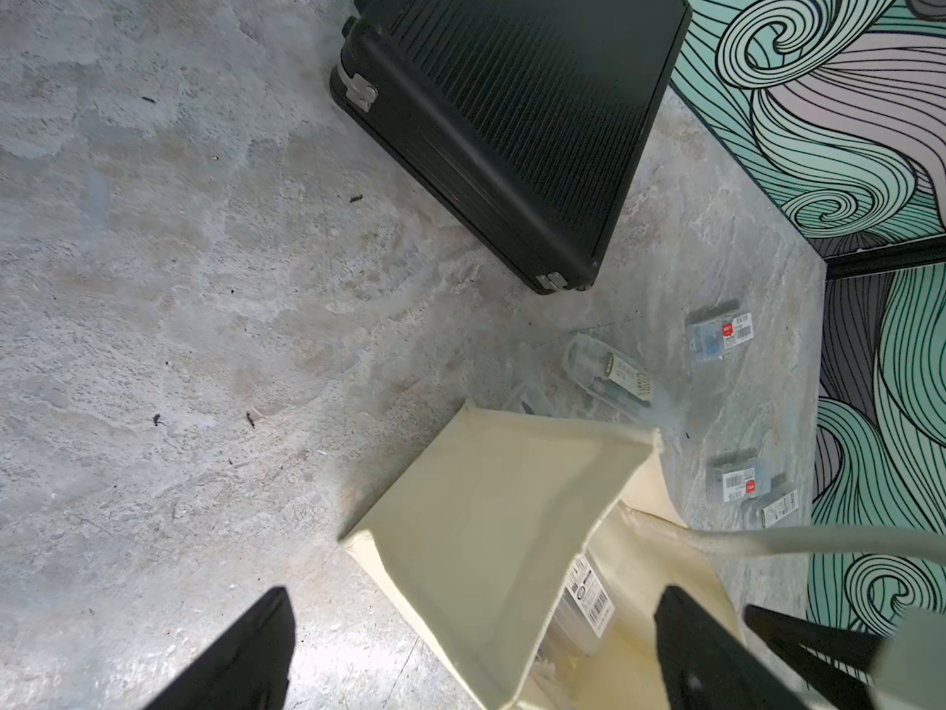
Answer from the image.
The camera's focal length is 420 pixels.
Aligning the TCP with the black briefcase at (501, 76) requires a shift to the right.
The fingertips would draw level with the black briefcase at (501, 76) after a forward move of 25.6 centimeters.
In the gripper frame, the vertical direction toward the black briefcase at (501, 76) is up.
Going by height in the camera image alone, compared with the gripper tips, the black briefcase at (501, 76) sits higher.
